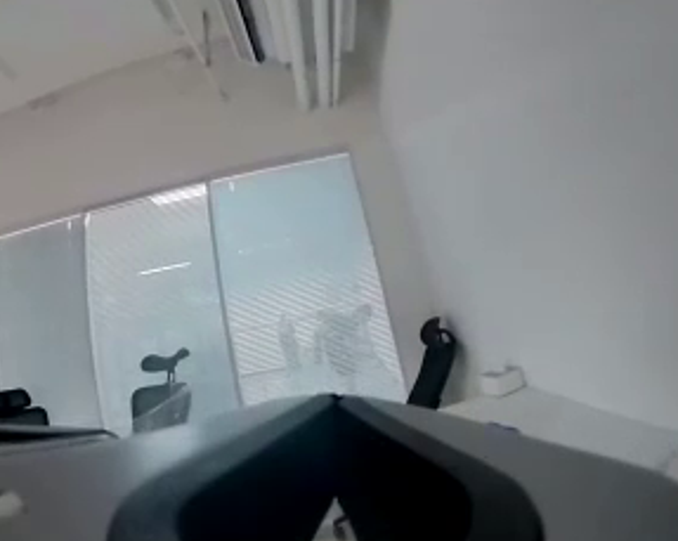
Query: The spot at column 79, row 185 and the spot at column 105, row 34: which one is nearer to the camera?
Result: spot at column 105, row 34
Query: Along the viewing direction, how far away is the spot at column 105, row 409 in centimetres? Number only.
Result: 225
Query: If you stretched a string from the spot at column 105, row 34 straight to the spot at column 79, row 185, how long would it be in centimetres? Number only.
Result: 118
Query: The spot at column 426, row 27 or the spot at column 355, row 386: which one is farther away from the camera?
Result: spot at column 355, row 386
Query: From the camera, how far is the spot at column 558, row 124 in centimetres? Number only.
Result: 69
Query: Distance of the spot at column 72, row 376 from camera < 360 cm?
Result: Yes
